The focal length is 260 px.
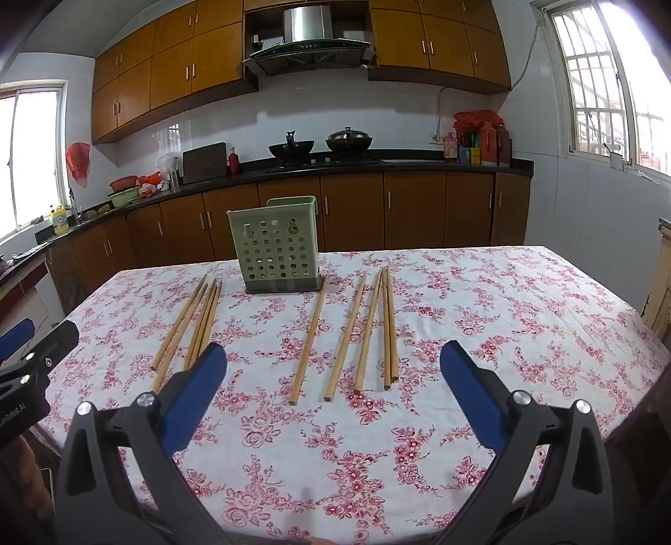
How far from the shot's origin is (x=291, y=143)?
1.463m

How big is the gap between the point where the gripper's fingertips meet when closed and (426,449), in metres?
0.139

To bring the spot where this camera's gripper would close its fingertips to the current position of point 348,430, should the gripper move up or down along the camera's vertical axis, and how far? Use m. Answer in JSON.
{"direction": "down", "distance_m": 0.100}

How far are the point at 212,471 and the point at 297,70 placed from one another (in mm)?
2274

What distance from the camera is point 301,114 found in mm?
1761

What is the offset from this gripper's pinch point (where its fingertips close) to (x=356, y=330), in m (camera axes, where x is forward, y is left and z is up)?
(0.193, -0.027, -0.036)

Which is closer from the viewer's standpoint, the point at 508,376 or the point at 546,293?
the point at 508,376

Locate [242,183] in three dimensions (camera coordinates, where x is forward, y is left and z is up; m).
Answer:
(1.448, 0.566, 0.552)

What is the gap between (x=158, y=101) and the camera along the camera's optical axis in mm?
1292

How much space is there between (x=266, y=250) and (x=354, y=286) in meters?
0.155

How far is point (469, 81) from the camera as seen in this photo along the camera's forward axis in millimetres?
1390

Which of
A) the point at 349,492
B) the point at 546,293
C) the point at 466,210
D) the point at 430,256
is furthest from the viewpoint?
the point at 466,210

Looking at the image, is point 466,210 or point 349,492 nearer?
point 349,492

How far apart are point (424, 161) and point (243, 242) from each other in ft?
6.492

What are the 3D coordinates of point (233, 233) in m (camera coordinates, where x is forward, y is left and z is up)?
(0.377, 0.156, 0.062)

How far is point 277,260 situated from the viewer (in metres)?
0.400

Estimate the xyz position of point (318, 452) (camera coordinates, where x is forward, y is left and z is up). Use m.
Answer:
(0.176, 0.014, -0.148)

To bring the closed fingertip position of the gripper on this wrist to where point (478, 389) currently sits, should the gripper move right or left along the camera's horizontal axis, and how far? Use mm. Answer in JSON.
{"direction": "right", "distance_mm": 50}

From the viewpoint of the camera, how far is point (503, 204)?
1.503m

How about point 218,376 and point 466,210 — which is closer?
point 218,376

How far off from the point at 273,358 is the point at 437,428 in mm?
193

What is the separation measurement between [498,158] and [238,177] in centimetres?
192.0

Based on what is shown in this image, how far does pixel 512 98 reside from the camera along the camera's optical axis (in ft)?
4.378

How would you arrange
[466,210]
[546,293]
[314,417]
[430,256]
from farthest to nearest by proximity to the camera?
[466,210] > [430,256] > [546,293] > [314,417]

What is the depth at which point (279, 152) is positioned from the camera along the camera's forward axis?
156.4 cm

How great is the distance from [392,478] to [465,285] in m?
0.343

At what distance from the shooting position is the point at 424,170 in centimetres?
143.6
